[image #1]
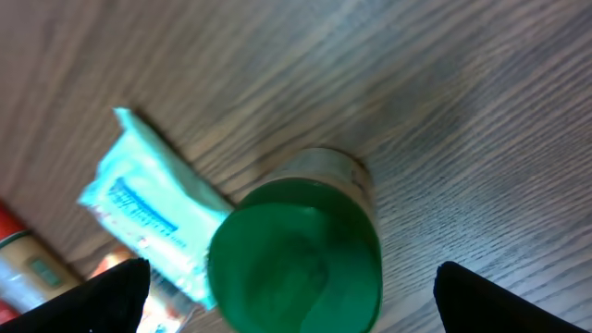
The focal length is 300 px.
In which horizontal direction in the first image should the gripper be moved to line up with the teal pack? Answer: Left
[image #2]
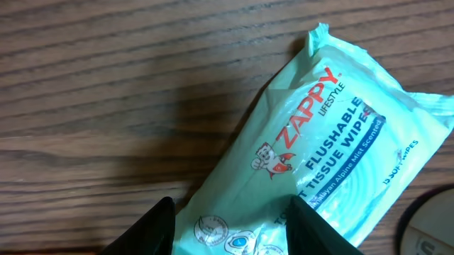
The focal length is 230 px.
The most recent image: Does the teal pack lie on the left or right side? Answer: Right
